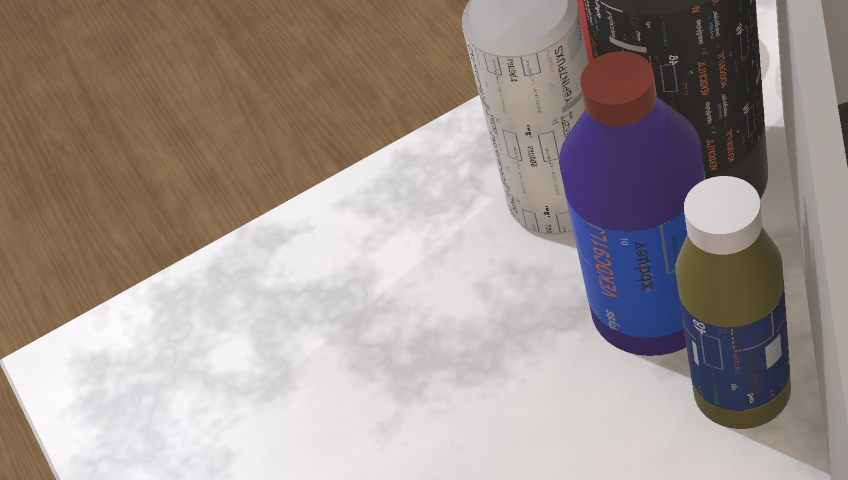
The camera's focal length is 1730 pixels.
| grip width for the bottle at x=630, y=202 | 5.3 cm |
| depth reading for the bottle at x=630, y=202 | 72.3 cm |
